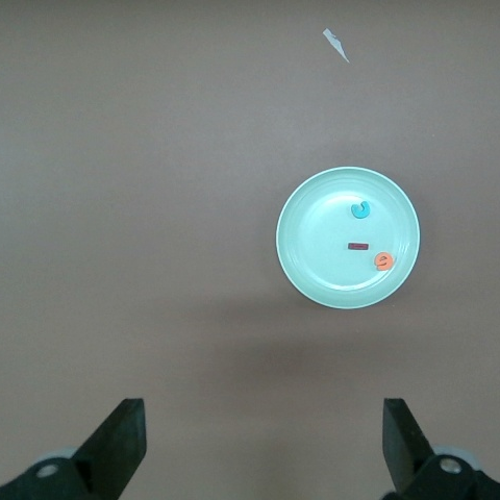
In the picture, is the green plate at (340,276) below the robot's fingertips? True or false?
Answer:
False.
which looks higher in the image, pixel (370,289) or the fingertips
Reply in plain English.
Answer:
Pixel (370,289) is higher in the image.
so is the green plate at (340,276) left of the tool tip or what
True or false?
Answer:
false
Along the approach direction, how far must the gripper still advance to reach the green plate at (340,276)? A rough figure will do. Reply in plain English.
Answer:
The axial distance from the jaws to the green plate at (340,276) is 42 cm.
